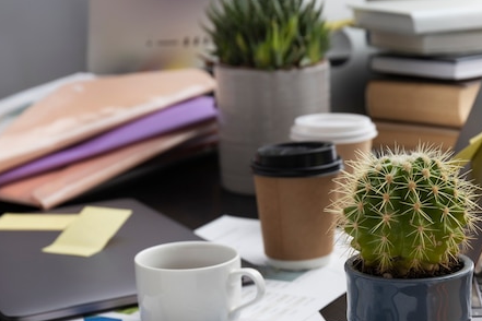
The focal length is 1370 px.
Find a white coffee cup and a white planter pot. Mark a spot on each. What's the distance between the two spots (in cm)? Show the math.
White coffee cup: pixel (191, 287), depth ~ 110.9 cm
White planter pot: pixel (262, 113), depth ~ 149.7 cm
Offset in the image plane ~ 17.2 cm
Depth offset = 149.7 - 110.9 = 38.8 cm
Total distance = sqrt(offset in the image plane**2 + depth offset**2) = sqrt(17.2**2 + 38.8**2) = 42.4 cm
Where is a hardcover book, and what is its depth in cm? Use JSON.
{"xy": [450, 12], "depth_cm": 160.0}
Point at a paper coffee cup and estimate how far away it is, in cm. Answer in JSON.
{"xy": [296, 202], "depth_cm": 127.0}
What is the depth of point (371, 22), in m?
1.670
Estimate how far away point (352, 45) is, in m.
1.783
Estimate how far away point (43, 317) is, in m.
1.154
